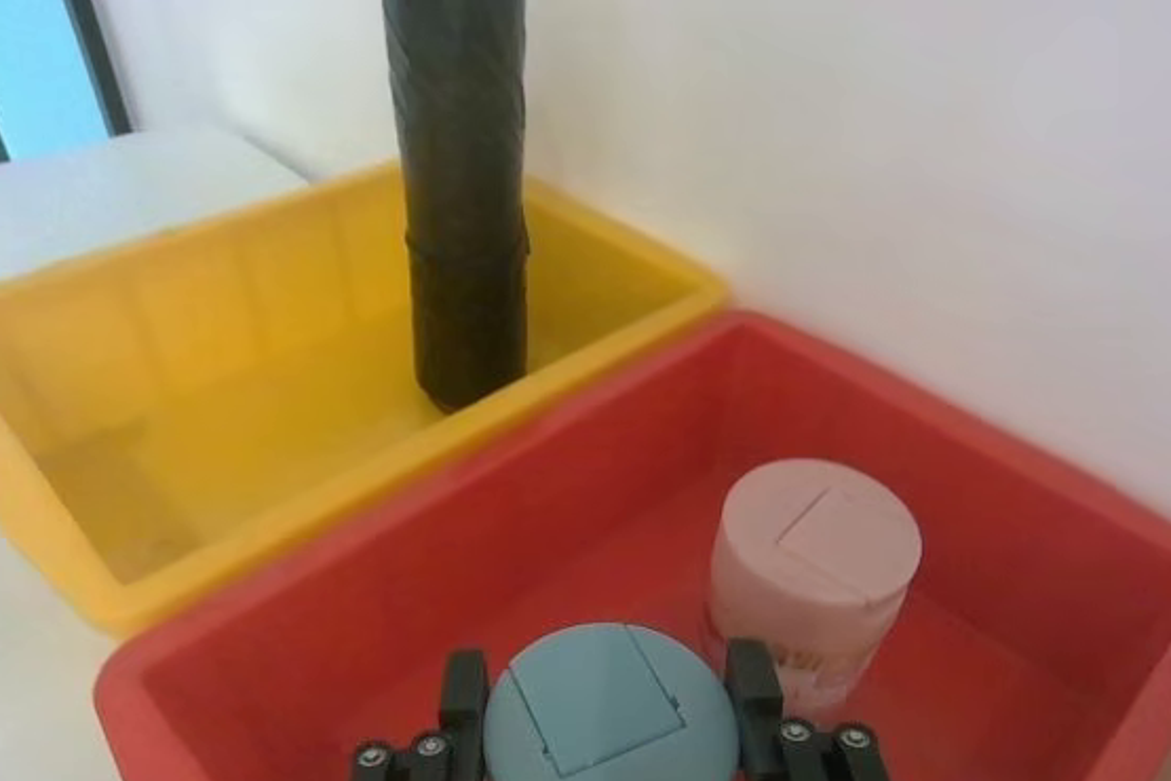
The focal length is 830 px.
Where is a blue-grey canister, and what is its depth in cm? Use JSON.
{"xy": [610, 735], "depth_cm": 15.9}
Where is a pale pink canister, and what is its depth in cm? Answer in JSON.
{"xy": [811, 564], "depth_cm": 19.8}
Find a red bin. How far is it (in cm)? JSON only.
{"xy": [216, 714], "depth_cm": 20.6}
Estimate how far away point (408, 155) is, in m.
0.276
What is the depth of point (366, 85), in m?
0.437
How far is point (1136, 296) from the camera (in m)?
0.224
